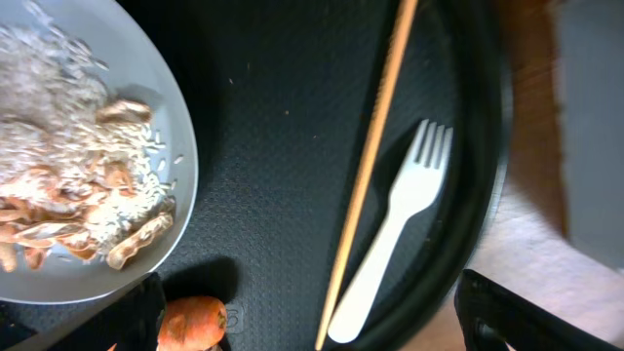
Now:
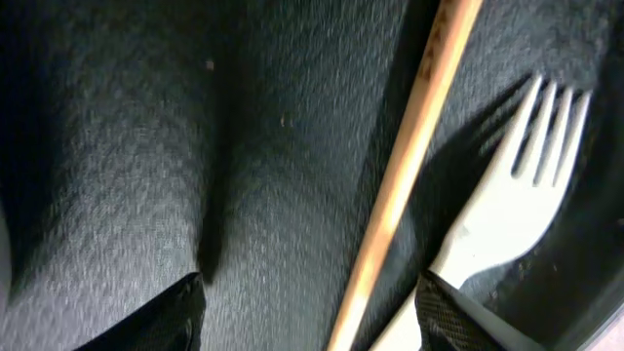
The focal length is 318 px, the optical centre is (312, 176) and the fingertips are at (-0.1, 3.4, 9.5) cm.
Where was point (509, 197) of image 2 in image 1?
[418, 174]
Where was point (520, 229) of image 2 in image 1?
[425, 190]
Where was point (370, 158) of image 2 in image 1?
[353, 156]
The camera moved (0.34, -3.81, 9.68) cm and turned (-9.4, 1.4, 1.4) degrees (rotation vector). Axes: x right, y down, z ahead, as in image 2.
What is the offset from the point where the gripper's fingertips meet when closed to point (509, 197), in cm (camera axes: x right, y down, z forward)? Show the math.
Same point in image 1: (418, 174)
Lens distortion: small
With the camera's turn undone = (418, 174) rotated by (9.4, -1.4, -1.4) degrees = (410, 119)
Parallax in x = 410 - 509 = -99 px
Pixels from centre = 410 - 312 = 98 px
Depth = (focal length * move right - pixels from centre * move ahead) / parallax = (318 * 0.34 - 98 * 9.68) / (-99) = (108.12 - 948.64) / (-99) = -840.52 / (-99) = 8.5 cm
Right of the camera = (x - centre x) * depth / focal length = (509 - 312) * 8.5 / 318 = 5.3 cm
Down from the camera = (y - centre y) * depth / focal length = (197 - 176) * 8.5 / 318 = 0.6 cm
From the fingertips = (right, down, depth) - fingertips = (5.3, 0.6, 8.5) - (-0.1, 3.4, 9.5) = (5.4, -2.8, -1.0) cm
Between the fingers? no
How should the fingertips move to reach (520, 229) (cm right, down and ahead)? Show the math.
Same point in image 1: (425, 190)
Lens distortion: small
With the camera's turn undone = (425, 190) rotated by (9.4, -1.4, -1.4) degrees = (417, 135)
Parallax in x = 417 - 520 = -103 px
Pixels from centre = 417 - 312 = 105 px
Depth = (focal length * move right - pixels from centre * move ahead) / parallax = (318 * 0.34 - 105 * 9.68) / (-103) = (108.12 - 1016.4) / (-103) = -908.28 / (-103) = 8.8 cm
Right of the camera = (x - centre x) * depth / focal length = (520 - 312) * 8.8 / 318 = 5.8 cm
Down from the camera = (y - centre y) * depth / focal length = (229 - 176) * 8.8 / 318 = 1.5 cm
From the fingertips = (right, down, depth) - fingertips = (5.8, 1.5, 8.8) - (-0.1, 3.4, 9.5) = (5.9, -1.9, -0.7) cm
Between the fingers? no
